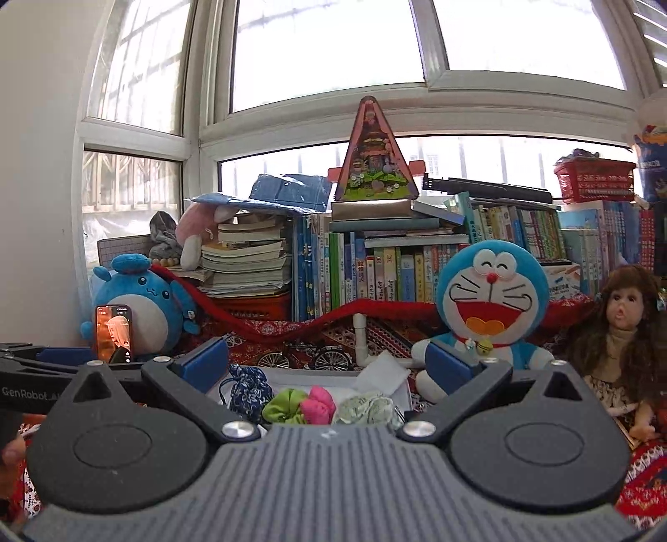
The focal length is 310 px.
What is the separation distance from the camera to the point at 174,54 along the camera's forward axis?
76.5 cm

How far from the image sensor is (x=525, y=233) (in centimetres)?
55.1

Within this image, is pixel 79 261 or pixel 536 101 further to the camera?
pixel 536 101

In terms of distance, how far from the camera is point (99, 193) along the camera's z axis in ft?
1.87

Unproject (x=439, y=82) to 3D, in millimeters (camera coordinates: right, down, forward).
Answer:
(270, -455, 637)

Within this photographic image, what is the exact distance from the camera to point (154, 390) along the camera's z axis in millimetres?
72

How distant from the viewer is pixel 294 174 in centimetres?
81.8

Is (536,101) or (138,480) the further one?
(536,101)

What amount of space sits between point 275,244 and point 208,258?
159mm

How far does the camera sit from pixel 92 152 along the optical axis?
0.54 metres

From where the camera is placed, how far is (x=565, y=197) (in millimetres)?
562

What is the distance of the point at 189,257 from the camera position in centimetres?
61.6

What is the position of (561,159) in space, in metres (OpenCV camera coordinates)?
(0.529, -0.246, 0.535)

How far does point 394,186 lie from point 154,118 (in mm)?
710

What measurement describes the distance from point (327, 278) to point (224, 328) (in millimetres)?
250

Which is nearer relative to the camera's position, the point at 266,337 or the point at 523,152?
the point at 266,337

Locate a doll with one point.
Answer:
[625, 334]

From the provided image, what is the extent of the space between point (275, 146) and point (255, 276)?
16.45 inches

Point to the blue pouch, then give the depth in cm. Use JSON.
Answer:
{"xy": [246, 390], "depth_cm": 37.1}
